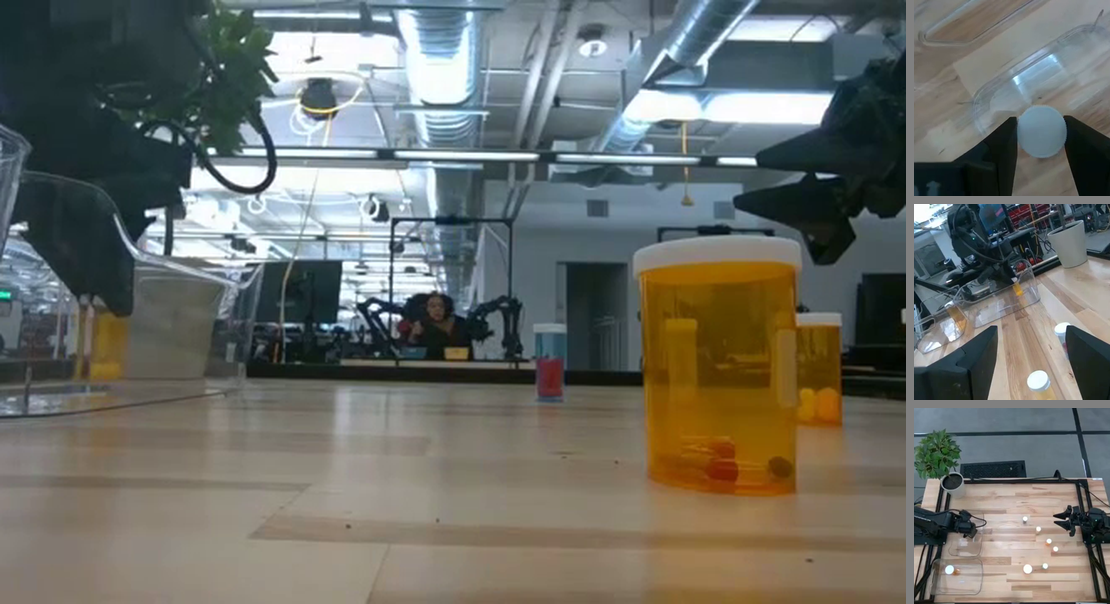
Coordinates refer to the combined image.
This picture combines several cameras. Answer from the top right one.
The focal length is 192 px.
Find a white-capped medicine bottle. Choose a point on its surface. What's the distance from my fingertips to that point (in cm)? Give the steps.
Where the fingertips would meet: pixel (1039, 125), depth ~ 11.0 cm
White-capped medicine bottle: pixel (1041, 131), depth ~ 9.1 cm
Forward = object depth - fingertip depth = 9.1 - 11.0 = -1.9 cm
Right of the fingertips ~ -0.1 cm
Down from the fingertips ~ 0.0 cm
Straight-line distance = sqrt(forward**2 + right**2 + down**2) = sqrt((-1.9)**2 + (-0.1)**2 + 0.0**2) = 1.9 cm
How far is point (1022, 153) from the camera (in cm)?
17.1
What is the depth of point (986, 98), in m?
0.176
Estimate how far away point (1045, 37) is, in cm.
17.2
